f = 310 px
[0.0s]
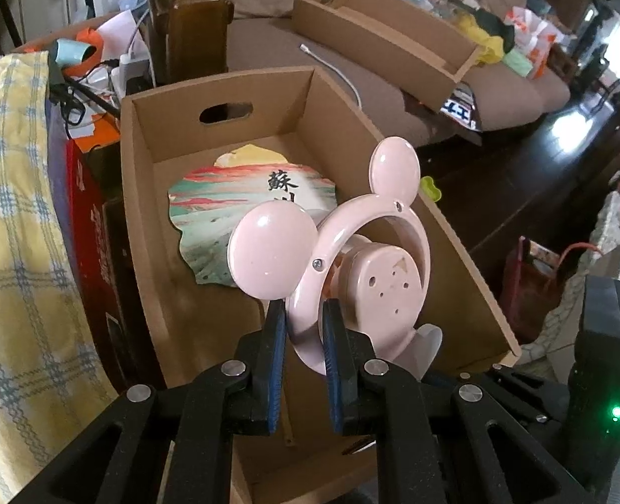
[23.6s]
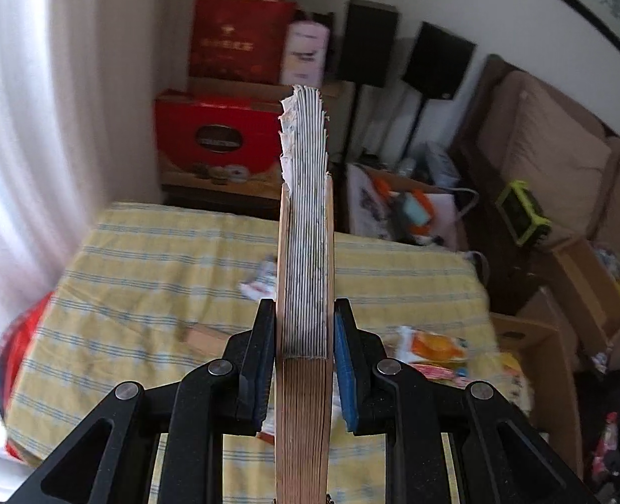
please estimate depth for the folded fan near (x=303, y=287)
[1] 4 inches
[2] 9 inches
1
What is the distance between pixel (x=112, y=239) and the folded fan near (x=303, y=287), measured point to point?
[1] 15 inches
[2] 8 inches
1
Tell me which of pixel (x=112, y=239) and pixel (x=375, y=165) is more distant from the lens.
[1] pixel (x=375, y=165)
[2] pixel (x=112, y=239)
1
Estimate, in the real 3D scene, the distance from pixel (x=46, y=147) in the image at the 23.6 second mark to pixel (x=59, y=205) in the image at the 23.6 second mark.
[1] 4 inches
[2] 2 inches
1
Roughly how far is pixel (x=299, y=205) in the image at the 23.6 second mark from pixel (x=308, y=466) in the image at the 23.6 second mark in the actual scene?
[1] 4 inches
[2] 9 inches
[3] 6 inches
1
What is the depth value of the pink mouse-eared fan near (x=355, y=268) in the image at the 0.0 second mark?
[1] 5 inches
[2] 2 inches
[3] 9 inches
1
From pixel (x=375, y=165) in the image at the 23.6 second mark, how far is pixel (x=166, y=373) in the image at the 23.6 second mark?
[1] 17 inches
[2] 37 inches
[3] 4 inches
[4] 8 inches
2
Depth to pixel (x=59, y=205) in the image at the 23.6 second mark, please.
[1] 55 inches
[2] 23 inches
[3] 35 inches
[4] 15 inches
4
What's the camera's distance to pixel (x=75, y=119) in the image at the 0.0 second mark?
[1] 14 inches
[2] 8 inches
1
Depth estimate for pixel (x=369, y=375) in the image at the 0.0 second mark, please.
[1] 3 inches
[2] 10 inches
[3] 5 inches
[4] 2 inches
1
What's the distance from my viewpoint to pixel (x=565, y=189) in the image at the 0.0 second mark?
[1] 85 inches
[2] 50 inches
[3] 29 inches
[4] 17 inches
2
